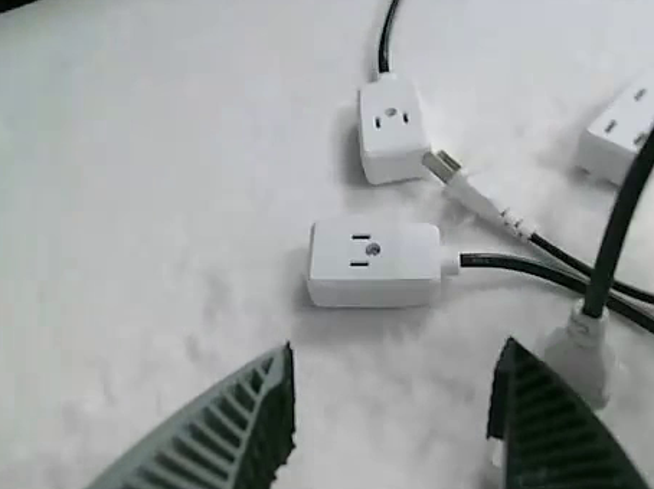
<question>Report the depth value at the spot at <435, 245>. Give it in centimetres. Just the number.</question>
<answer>24.4</answer>
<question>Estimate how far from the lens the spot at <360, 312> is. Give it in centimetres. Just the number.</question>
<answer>25.3</answer>
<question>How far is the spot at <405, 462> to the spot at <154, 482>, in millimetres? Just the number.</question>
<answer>144</answer>
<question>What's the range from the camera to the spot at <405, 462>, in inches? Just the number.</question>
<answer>8.6</answer>
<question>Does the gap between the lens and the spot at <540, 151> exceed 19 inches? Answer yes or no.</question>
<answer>no</answer>
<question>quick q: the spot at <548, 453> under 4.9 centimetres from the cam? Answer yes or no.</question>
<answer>no</answer>
